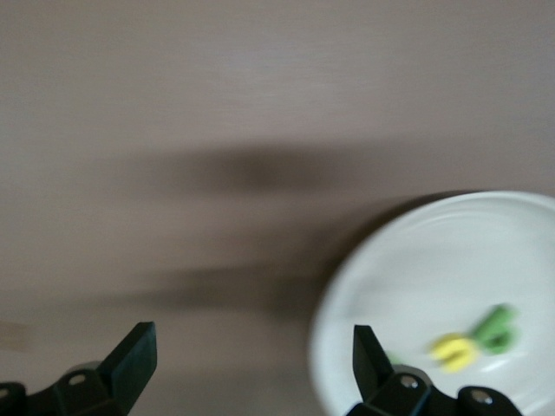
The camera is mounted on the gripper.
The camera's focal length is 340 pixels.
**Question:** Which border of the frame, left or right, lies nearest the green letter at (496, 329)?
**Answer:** right

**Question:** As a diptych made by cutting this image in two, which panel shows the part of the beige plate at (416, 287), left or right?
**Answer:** right

